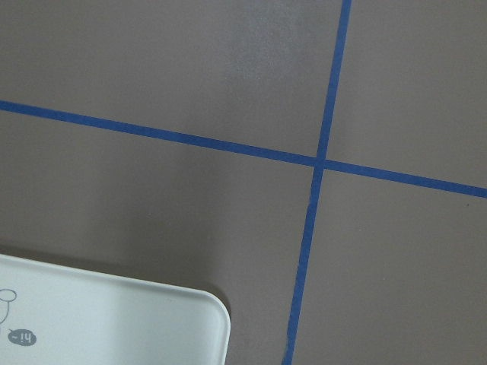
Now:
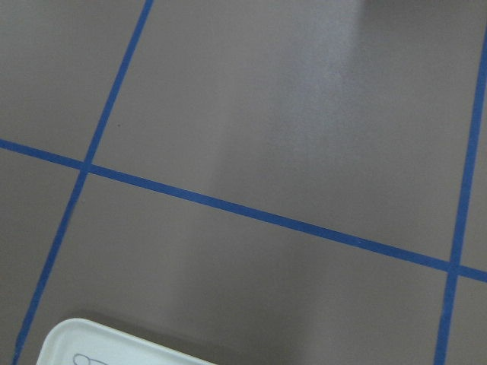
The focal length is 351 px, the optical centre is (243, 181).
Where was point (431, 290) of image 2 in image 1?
[299, 184]
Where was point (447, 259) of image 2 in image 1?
[315, 155]
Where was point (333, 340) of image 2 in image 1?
[213, 237]
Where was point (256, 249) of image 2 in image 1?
[136, 161]
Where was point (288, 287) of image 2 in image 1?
[169, 194]
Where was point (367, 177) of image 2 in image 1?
[241, 83]
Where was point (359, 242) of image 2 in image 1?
[235, 146]
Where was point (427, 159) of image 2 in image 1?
[297, 62]
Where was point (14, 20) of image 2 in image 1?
out of view
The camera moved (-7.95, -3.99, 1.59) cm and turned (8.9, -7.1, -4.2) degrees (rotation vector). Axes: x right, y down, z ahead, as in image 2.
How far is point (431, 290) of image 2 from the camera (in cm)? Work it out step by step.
Same point in image 1: (299, 184)
Lens distortion: small
With the camera's turn undone = (299, 184) rotated by (-8.9, 7.1, 4.2) degrees = (344, 246)
Parallax in x = 344 - 431 = -87 px
Pixels from centre = 344 - 243 = 101 px
Depth = (focal length * move right - pixels from centre * move ahead) / parallax = (351 * (-7.95) - 101 * 1.59) / (-87) = (-2790.45 - 160.59) / (-87) = -2951.04 / (-87) = 33.9 cm
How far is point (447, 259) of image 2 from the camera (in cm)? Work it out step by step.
Same point in image 1: (315, 155)
Lens distortion: small
With the camera's turn undone = (315, 155) rotated by (-8.9, 7.1, 4.2) degrees = (362, 217)
Parallax in x = 362 - 447 = -85 px
Pixels from centre = 362 - 243 = 119 px
Depth = (focal length * move right - pixels from centre * move ahead) / parallax = (351 * (-7.95) - 119 * 1.59) / (-85) = (-2790.45 - 189.21) / (-85) = -2979.66 / (-85) = 35.1 cm
